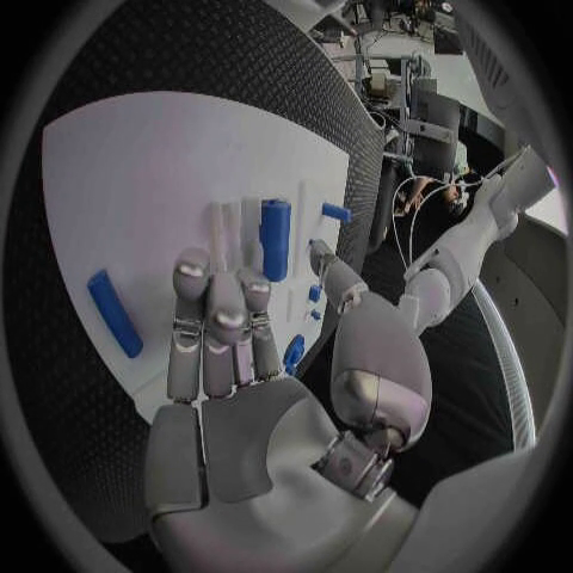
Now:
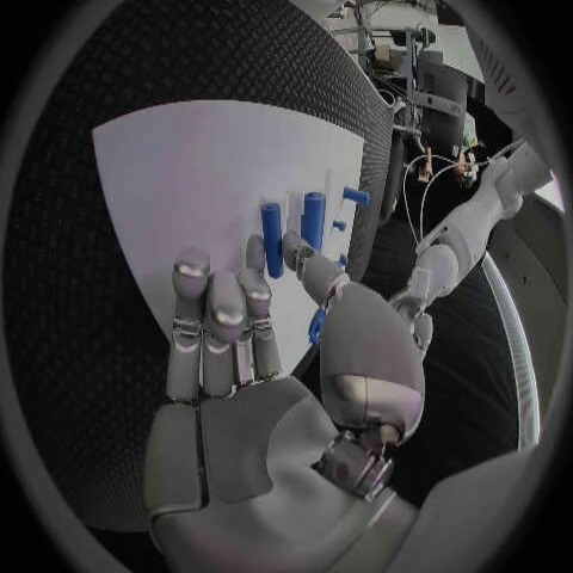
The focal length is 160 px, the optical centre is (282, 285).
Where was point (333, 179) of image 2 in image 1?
[308, 191]
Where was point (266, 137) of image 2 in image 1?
[221, 134]
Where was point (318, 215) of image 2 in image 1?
[280, 227]
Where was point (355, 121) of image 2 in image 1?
[342, 137]
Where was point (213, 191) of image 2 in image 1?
[150, 190]
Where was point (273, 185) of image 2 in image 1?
[228, 189]
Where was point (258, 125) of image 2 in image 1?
[211, 120]
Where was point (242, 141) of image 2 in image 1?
[190, 136]
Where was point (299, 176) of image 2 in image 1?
[263, 181]
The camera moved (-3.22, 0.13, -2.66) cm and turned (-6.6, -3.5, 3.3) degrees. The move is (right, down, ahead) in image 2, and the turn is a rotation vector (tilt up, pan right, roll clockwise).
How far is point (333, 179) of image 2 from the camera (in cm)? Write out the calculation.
Match in image 1: (308, 191)
Lens distortion: too large to triangulate
Depth ≈ 20.3 cm
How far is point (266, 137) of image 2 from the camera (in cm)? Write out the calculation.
Match in image 1: (221, 134)
Lens distortion: too large to triangulate
Depth ≈ 11.2 cm
